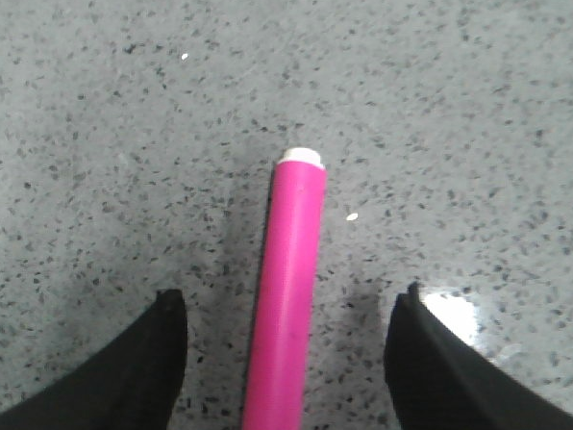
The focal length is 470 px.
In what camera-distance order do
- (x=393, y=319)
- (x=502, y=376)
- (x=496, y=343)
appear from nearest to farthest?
(x=502, y=376) < (x=393, y=319) < (x=496, y=343)

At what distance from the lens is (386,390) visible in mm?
138

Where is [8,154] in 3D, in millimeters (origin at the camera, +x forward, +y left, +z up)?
(161, 94, 21)

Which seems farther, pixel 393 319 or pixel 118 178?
pixel 118 178

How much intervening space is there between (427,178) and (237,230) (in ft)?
0.206

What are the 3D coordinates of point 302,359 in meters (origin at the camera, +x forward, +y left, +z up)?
(0.133, -0.004, -0.040)

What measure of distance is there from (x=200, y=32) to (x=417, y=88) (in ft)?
0.262

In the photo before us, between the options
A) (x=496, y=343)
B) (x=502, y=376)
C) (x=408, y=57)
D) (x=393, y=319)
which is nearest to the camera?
(x=502, y=376)

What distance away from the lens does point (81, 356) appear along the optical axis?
14.4cm

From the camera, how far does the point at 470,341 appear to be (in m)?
0.139

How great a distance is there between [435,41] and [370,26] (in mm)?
23

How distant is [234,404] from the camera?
14.0 cm

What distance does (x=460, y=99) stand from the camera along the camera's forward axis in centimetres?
15.8

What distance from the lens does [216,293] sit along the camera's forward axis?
14.7 centimetres

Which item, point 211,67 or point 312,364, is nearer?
point 312,364

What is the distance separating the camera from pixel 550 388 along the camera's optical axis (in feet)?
0.443

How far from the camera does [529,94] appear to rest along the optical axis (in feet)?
0.514

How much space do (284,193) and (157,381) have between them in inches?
2.63

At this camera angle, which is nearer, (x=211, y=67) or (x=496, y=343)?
(x=496, y=343)

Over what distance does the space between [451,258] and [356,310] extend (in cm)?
3.3

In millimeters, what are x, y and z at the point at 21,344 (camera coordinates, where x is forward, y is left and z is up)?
(146, 79, -39)

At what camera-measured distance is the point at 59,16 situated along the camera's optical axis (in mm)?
174

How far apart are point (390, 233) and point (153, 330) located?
3.25 inches
